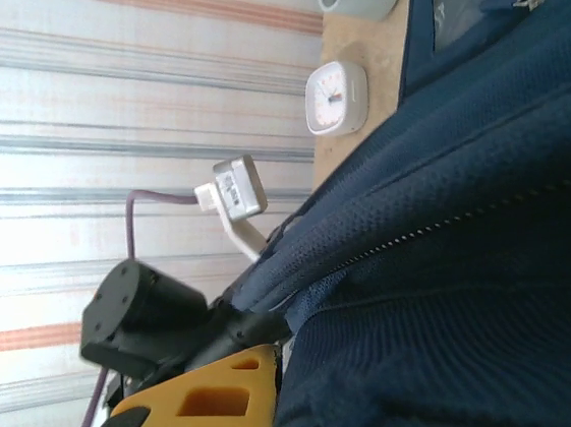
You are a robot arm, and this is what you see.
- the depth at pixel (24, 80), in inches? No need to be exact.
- Estimated at 22 inches.
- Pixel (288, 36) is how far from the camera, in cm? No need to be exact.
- It's roughly 67 centimeters from the lens.
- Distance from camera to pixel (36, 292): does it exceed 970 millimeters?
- No.
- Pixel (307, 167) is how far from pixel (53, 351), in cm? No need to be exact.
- About 53 centimeters apart.
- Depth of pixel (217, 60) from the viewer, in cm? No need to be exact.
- It's about 64 centimeters away.
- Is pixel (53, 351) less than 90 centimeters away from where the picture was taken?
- Yes.
